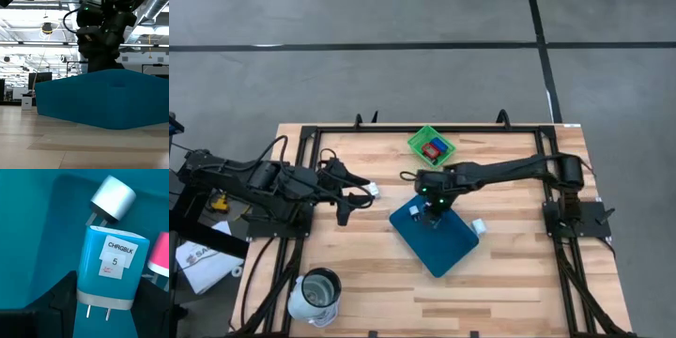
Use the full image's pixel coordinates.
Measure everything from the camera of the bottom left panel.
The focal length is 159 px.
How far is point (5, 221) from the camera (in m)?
0.153
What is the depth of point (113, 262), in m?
0.078
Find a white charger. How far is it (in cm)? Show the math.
Pixel: (113, 197)
Endpoints: (93, 195), (122, 216)
Size in the image = sqrt((122 - 93)^2 + (216 - 195)^2) = 36 px
Real size ≈ 3.3 cm
Distance from the camera = focal length * real size / size in the image = 159 * 3.3 / 36 = 14.6 cm
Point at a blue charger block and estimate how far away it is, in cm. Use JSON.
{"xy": [111, 267], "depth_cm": 7.9}
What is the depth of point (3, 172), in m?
0.134
